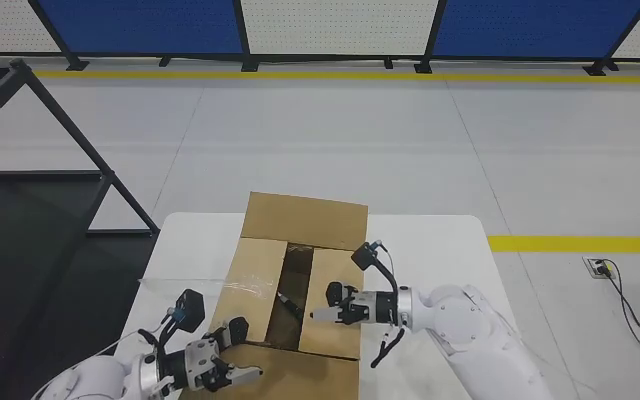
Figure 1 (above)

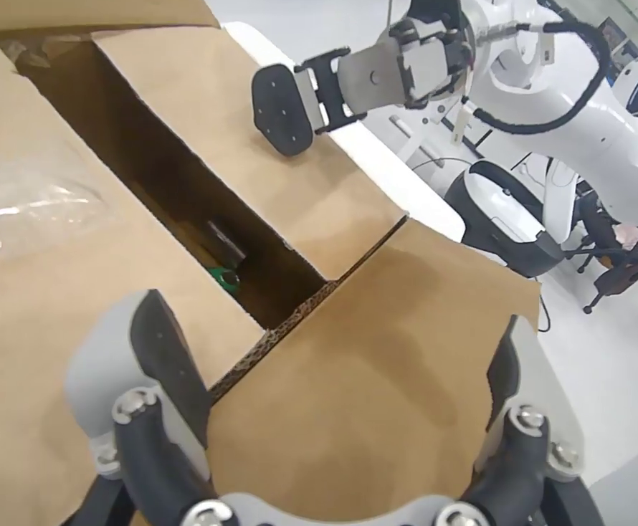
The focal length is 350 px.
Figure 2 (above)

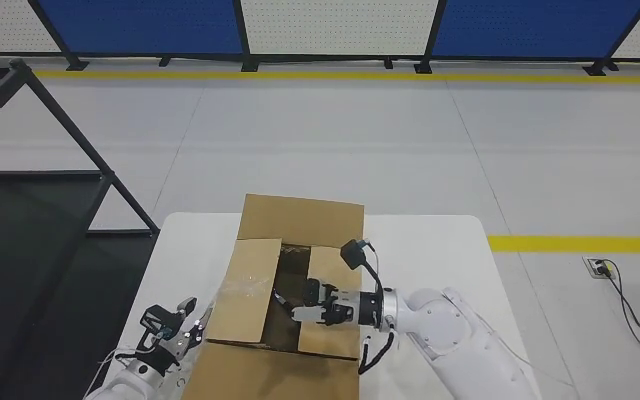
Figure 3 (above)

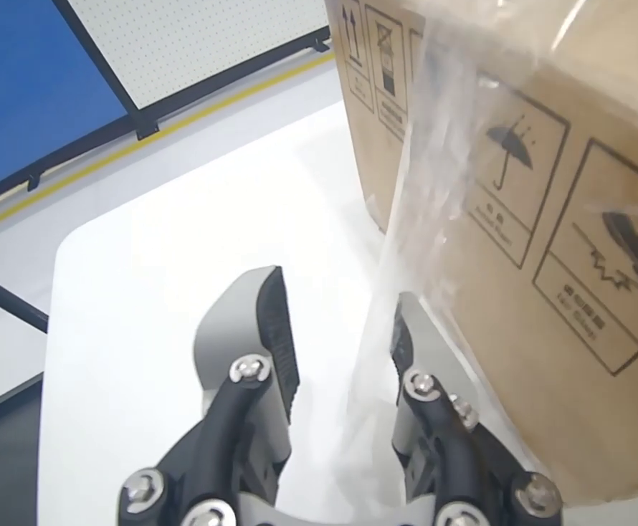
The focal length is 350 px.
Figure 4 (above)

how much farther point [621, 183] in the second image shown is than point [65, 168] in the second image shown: 22 cm.
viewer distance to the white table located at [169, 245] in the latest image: 33 cm.
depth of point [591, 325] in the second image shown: 220 cm.
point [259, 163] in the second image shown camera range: 24 cm.
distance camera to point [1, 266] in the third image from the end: 12 cm.
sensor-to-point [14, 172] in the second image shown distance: 14 cm.
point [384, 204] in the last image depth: 23 cm.
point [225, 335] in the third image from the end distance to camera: 14 cm.
